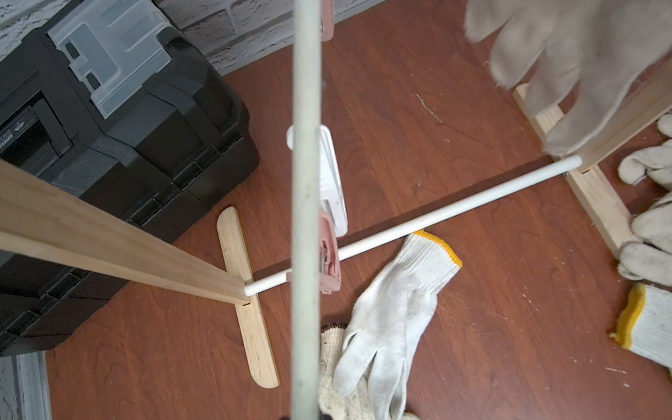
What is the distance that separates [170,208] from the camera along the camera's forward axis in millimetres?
360

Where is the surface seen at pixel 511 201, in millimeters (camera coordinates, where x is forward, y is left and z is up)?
(416, -212, 7)

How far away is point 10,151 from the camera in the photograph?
0.29 meters

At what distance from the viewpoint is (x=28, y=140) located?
0.29 metres

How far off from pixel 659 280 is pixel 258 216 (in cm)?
45.5

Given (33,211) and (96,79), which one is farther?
(96,79)

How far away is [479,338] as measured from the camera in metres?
0.37

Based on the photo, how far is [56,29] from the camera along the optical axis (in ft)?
1.05

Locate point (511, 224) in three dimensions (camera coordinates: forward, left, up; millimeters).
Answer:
(407, -208, -19)

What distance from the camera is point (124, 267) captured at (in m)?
0.16

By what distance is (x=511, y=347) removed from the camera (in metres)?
0.37

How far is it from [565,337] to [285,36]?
54.1cm

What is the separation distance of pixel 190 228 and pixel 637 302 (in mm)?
533

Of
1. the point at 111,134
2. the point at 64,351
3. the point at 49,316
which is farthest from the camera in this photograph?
the point at 64,351

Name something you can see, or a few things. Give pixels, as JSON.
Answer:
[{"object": "white hanger", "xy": [331, 179]}]

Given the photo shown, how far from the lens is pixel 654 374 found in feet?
1.15

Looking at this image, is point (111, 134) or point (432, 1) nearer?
point (111, 134)

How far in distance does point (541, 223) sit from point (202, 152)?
398mm
